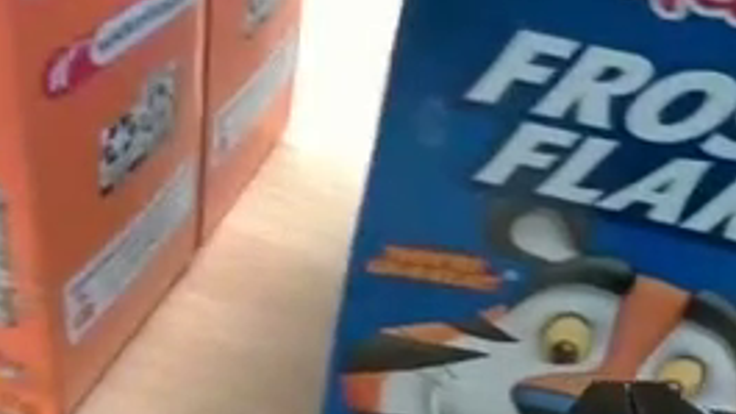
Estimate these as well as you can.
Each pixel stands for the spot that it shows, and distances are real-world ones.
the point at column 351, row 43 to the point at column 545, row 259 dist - 17.2 cm
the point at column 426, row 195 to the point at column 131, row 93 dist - 5.0 cm
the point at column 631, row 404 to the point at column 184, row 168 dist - 8.9 cm
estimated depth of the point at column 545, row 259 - 9.5 cm
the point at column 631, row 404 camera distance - 9.3 cm
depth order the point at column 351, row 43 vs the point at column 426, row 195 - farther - the point at column 351, row 43
